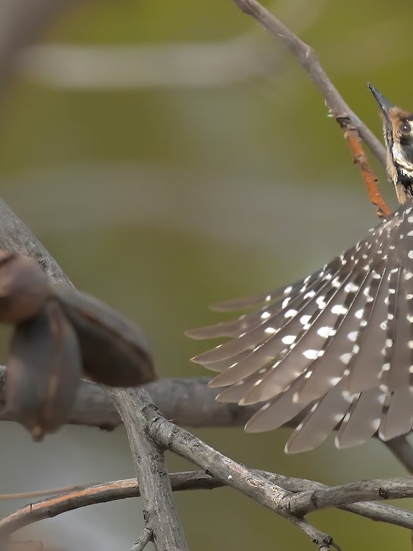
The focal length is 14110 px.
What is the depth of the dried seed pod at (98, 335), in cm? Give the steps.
Edges: (54, 285), (156, 378)
Physical size ~ 3.8 cm
Size in pixels = sqrt((156 - 54)**2 + (378 - 285)**2) = 138 px
Depth = focal length * physical size / size in pixels = 14110 * 3.8 / 138 = 388.5 cm
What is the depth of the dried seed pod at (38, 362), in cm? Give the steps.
Edges: (50, 300), (39, 440)
Physical size ~ 3.8 cm
Size in pixels = sqrt((50 - 39)**2 + (440 - 300)**2) = 140 px
Depth = focal length * physical size / size in pixels = 14110 * 3.8 / 140 = 383.0 cm
